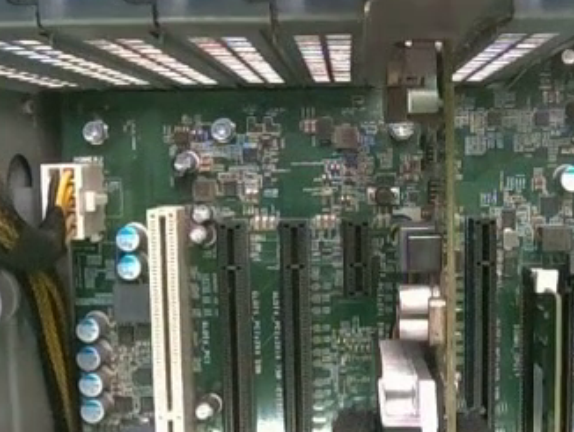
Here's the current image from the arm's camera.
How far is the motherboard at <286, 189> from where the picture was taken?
Approximately 231 mm.
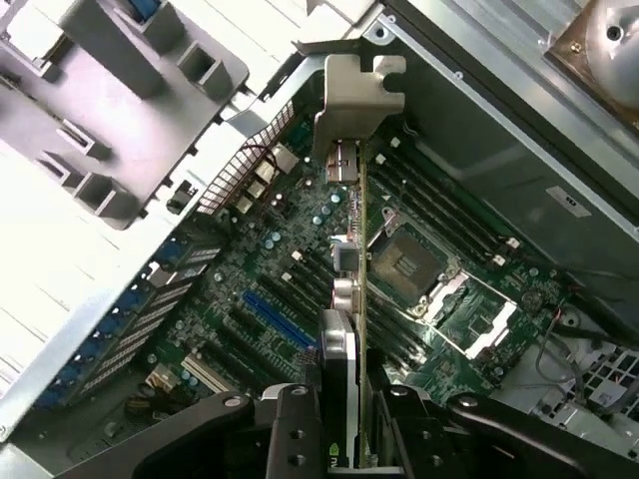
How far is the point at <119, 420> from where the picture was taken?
Approximately 299 mm.
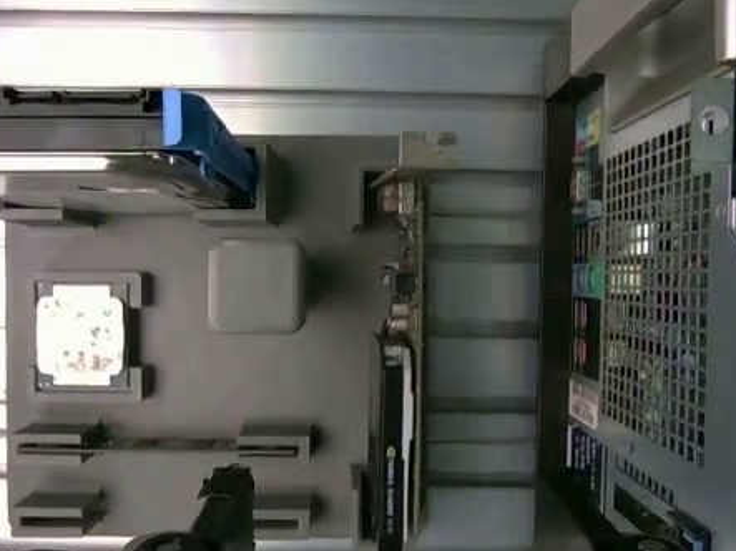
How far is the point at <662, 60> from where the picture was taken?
Approximately 281 mm.
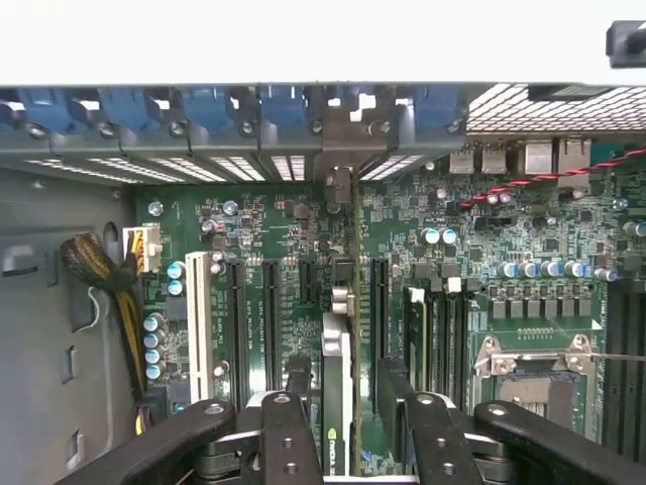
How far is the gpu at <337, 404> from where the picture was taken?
Approximately 166 mm.
